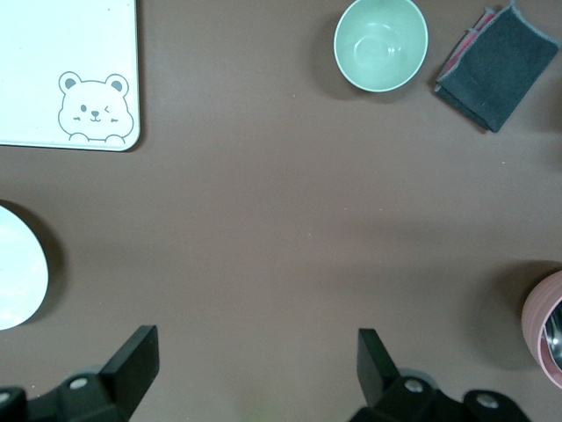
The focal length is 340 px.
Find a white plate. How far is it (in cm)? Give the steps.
Position in the image: (24, 272)
Opposite edges: (24, 223), (24, 321)
Apparent span = 321 - 223 = 98 px
True span ≈ 16.1 cm
Depth = focal length * true span / apparent span = 340 * 16.1 / 98 = 55.9 cm
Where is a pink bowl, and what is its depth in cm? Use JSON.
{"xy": [545, 296], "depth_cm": 47.6}
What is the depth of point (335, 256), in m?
0.543
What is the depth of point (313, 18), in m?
0.473
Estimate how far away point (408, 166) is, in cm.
51.2
